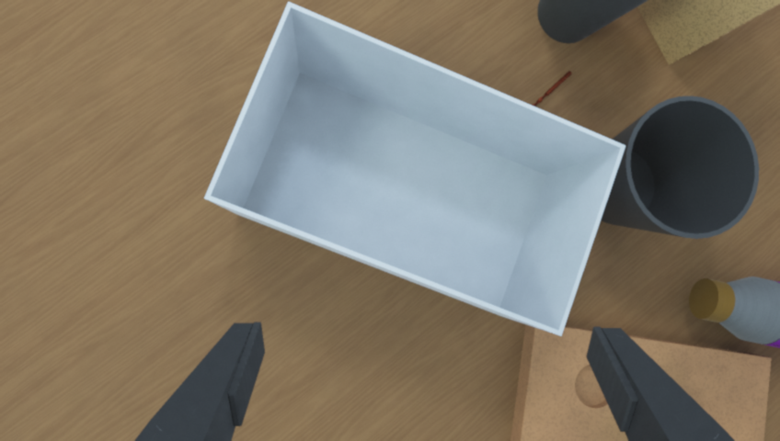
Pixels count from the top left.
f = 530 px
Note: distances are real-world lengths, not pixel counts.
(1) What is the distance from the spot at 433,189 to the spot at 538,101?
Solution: 4.2 in.
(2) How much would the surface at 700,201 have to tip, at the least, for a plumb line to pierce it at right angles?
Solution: 81 degrees.
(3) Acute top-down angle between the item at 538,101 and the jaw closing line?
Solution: 43 degrees.
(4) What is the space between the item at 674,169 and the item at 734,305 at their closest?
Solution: 2.1 in.
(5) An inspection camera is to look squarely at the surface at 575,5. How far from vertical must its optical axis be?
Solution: 84 degrees.
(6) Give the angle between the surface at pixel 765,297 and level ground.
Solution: 34 degrees.
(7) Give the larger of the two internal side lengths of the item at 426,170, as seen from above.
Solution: 7.8 in.
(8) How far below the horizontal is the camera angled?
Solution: 82 degrees.
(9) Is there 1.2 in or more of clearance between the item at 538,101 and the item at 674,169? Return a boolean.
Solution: True
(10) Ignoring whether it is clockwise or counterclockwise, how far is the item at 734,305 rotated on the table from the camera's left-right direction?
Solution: 12 degrees.
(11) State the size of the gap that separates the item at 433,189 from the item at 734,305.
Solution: 5.1 in.
